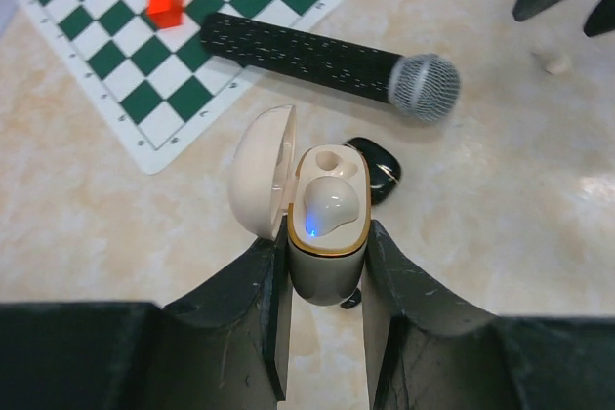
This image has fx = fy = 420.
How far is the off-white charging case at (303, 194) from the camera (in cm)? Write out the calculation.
True span ≈ 4.9 cm
Endpoints: (248, 127), (361, 263)
Span in the image = √((361 - 248)² + (263 - 127)²) = 177 px
Distance from the camera = focal length × true span / span in the image = 420 × 4.9 / 177 = 11.6 cm
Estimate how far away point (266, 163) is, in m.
0.110
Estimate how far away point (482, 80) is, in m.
0.342
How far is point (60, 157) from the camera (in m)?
0.416
